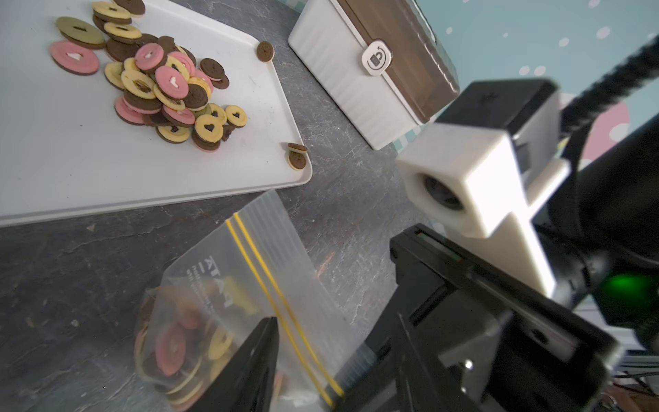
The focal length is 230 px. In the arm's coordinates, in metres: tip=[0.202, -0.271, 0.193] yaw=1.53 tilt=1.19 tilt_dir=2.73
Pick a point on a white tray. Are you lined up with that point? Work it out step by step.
White tray: at (83, 163)
Going straight down, the gripper lands at: (199, 346)
Gap right in the picture ≈ -0.131 m
Gap up in the picture ≈ 0.125 m
Picture right, in the arm's axes = (cos(yaw), sin(yaw)) = (cos(1.53), sin(1.53)) = (0.041, 0.999)
Picture up, in the arm's axes = (-sin(yaw), cos(yaw)) = (-0.999, 0.041)
Move = gap right × picture right + gap up × picture up = -0.131 × (0.041, 0.999) + 0.125 × (-0.999, 0.041) = (-0.130, -0.126) m
New position = tip + move = (0.202, -0.271) + (-0.130, -0.126) = (0.072, -0.397) m
Length of the move = √((-0.130)² + (-0.126)²) = 0.181 m
Lined up (within 0.02 m)? 0.181 ≥ 0.02, so no
